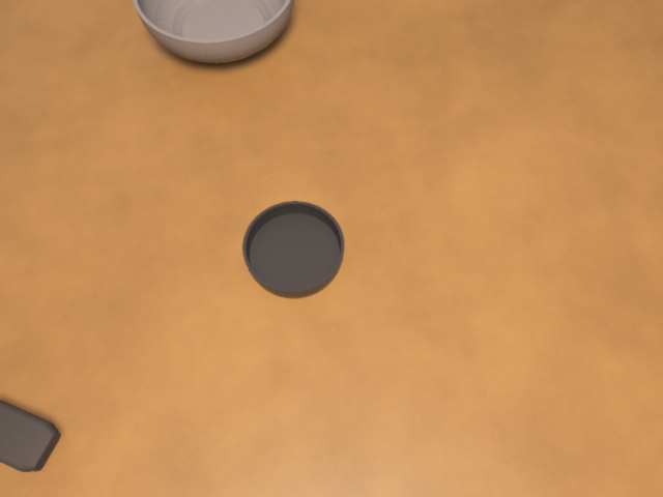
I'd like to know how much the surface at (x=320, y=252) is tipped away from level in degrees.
0
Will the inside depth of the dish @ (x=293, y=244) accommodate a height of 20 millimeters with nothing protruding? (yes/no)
no
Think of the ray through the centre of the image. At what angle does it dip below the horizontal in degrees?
63
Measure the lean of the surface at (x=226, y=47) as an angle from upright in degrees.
3
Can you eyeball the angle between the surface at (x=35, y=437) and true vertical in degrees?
85
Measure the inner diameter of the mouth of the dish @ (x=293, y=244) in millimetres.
51
